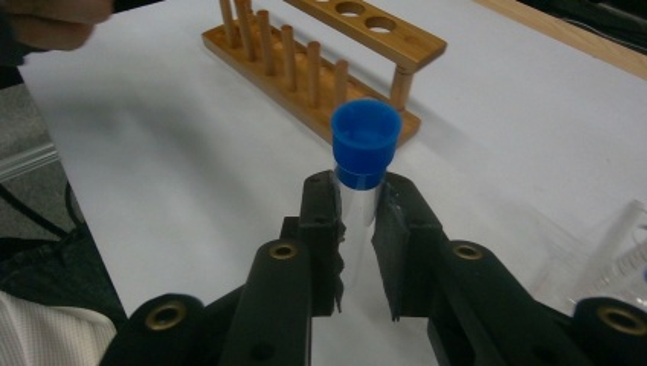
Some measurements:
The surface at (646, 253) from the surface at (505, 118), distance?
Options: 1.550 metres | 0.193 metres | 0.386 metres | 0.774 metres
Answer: 0.193 metres
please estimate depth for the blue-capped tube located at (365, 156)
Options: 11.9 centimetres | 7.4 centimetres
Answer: 7.4 centimetres
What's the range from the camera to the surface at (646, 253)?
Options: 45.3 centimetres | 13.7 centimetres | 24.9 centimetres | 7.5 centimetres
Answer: 13.7 centimetres
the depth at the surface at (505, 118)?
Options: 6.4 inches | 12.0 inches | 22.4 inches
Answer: 12.0 inches
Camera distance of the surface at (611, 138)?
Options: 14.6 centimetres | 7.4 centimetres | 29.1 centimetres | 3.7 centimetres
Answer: 29.1 centimetres
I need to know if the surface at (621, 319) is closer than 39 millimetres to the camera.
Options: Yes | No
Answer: No
